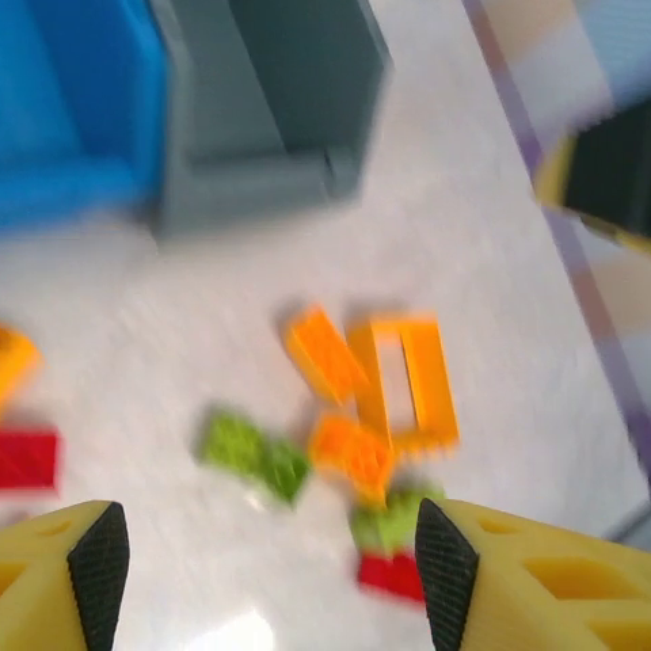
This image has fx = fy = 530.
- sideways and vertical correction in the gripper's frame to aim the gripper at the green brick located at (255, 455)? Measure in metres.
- The gripper should go 0.007 metres to the left and 0.139 metres down.
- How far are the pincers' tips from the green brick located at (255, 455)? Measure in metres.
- The gap is 0.234 metres.
